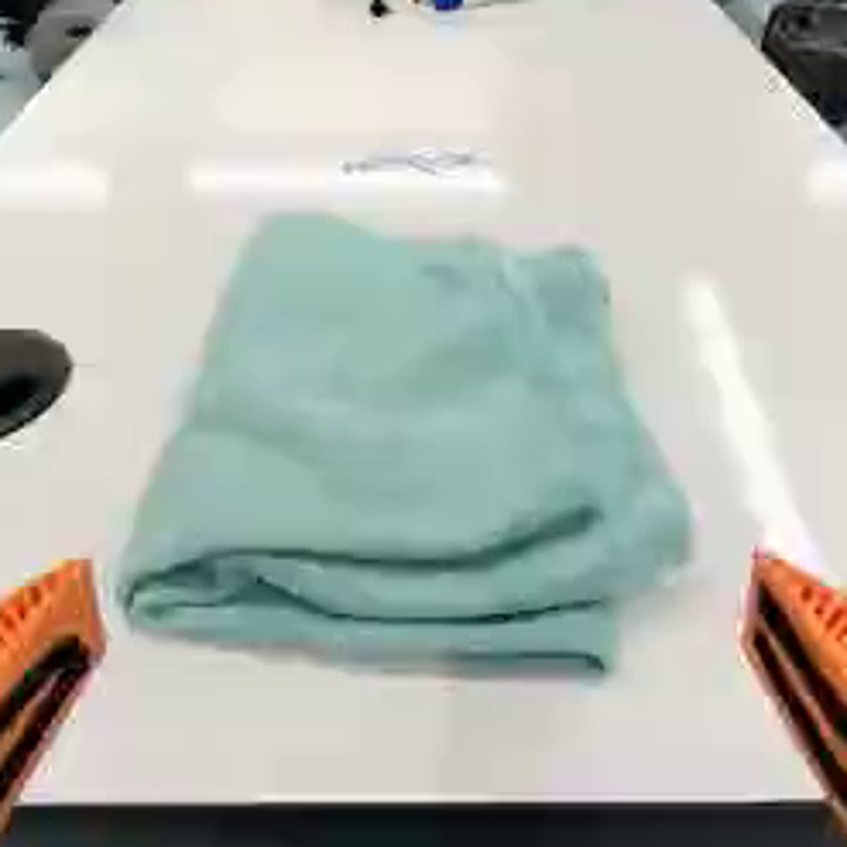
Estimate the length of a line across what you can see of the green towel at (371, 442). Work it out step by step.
Actual size ≈ 17.6 cm
Edge pixels: (182, 417), (678, 484)
Apparent size = √((678 - 182)² + (484 - 417)²) = 501 px
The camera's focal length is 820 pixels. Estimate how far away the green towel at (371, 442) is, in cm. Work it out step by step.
Depth = focal length · actual size / apparent size = 820 · 17.6 / 501 = 28.8 cm
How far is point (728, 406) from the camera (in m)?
0.327
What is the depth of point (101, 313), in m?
0.360
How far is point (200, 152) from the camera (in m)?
0.497
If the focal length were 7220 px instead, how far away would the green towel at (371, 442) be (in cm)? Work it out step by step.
Depth = focal length · actual size / apparent size = 7220 · 17.6 / 501 = 253.6 cm
